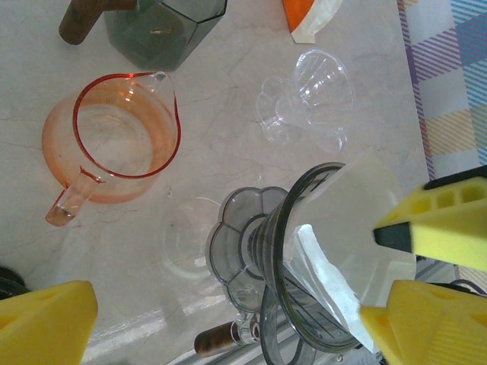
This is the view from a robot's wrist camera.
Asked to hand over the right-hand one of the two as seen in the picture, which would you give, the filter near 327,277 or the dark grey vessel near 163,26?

The filter

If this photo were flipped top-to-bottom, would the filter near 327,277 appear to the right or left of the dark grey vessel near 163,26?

Right

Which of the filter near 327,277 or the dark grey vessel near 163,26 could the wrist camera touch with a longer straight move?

The dark grey vessel

